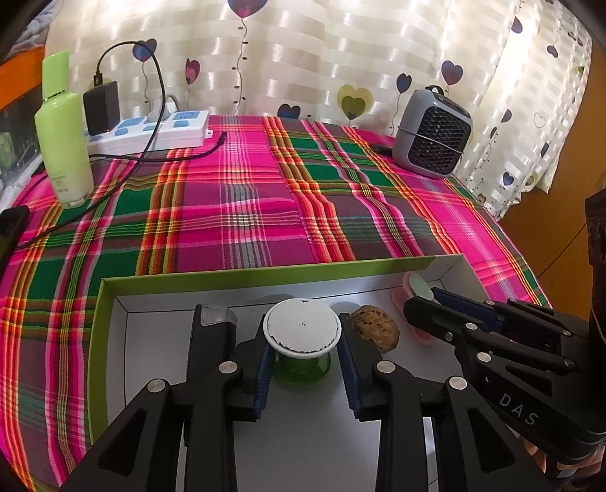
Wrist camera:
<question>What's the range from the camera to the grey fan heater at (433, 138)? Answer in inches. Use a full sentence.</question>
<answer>The grey fan heater at (433, 138) lies at roughly 11.3 in from the camera.</answer>
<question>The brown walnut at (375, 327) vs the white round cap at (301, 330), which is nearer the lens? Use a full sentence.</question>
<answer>Looking at the brown walnut at (375, 327) and the white round cap at (301, 330), the camera sits closer to the white round cap.</answer>
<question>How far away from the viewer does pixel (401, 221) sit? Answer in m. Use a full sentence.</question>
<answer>The distance from the camera to pixel (401, 221) is 0.229 m.</answer>
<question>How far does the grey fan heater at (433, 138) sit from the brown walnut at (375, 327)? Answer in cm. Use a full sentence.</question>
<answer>distance from the brown walnut at (375, 327) to the grey fan heater at (433, 138) is roughly 30.0 cm</answer>
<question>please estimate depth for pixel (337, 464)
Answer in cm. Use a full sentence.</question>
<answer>Pixel (337, 464) has a depth from the camera of 8.3 cm.</answer>
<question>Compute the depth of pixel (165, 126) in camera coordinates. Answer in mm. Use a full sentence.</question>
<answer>The distance between the lens and pixel (165, 126) is 229 mm.</answer>
